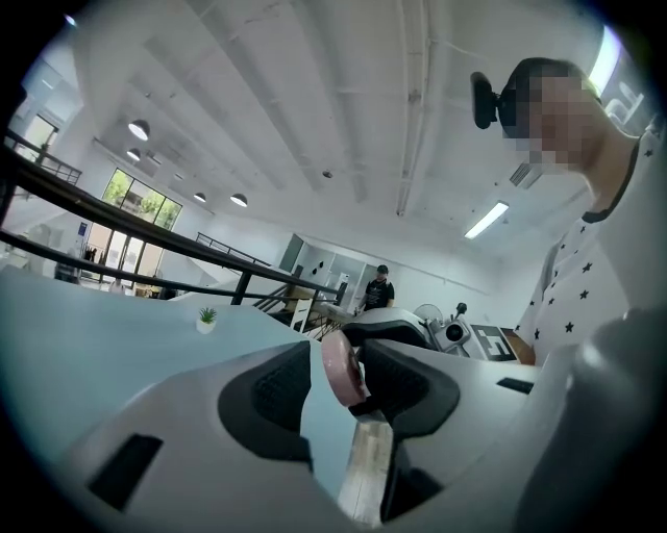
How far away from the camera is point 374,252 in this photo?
3982 millimetres

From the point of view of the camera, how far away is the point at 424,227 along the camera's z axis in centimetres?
369.8

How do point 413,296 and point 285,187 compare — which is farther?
point 285,187

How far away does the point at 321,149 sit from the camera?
117.45 inches

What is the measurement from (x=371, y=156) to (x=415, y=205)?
1.569 m

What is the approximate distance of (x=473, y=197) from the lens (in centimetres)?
223.6

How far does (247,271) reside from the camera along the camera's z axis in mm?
976

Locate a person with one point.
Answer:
[381,287]

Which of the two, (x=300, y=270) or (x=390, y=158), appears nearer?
(x=390, y=158)

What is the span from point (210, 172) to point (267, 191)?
236.0cm

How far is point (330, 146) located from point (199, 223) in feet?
21.266

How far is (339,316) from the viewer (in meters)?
2.134

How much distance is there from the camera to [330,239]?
442.3 centimetres

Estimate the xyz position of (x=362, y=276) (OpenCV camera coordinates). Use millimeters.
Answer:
(989, 472, 5597)

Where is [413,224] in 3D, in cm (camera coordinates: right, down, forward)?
(205.3, -102.3, 380.7)

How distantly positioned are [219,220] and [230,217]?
2.646ft

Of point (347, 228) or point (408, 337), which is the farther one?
point (347, 228)

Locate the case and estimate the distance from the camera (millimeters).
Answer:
[342,369], 79 millimeters

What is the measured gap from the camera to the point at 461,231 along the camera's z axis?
3297 mm
